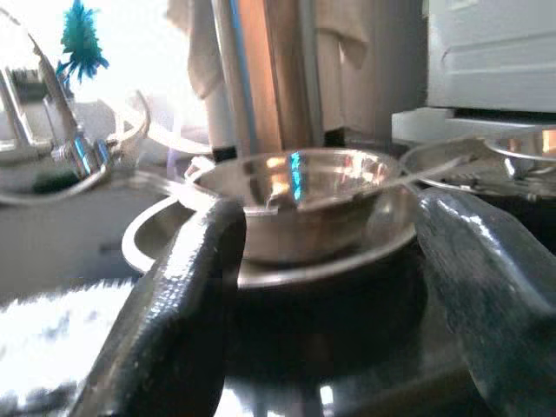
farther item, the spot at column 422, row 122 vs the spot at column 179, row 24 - The spot at column 422, row 122.
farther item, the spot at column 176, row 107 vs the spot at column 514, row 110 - The spot at column 176, row 107.
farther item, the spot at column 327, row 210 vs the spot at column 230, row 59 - The spot at column 230, row 59.
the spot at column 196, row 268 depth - 6.4 cm.
